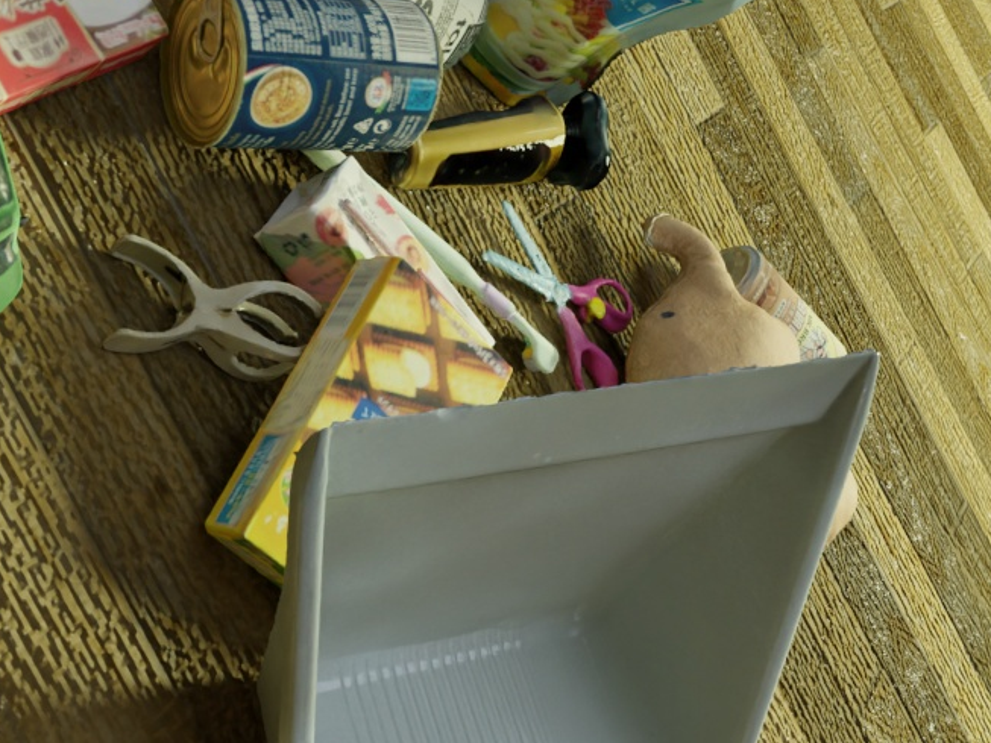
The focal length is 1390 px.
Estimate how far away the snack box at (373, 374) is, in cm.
59.4
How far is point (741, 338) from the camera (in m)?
0.775
